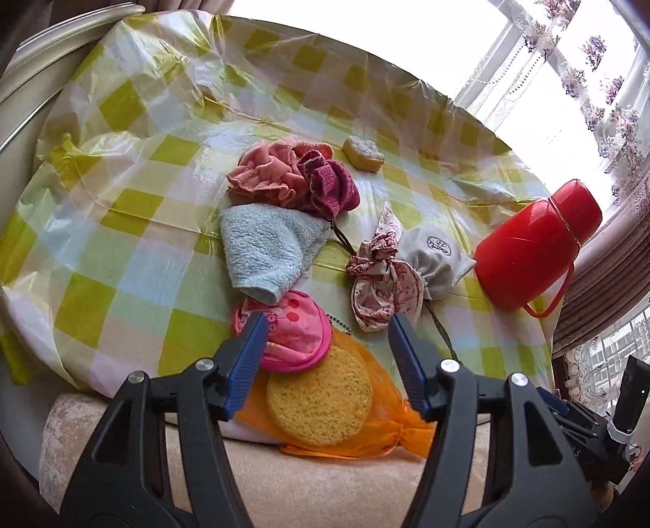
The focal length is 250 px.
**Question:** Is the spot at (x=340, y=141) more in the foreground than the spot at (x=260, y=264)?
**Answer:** No.

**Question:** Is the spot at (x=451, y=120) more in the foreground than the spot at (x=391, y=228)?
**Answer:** No.

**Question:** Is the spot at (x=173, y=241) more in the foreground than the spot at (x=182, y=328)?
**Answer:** No.

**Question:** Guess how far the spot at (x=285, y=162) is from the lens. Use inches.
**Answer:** It's about 9.6 inches away.

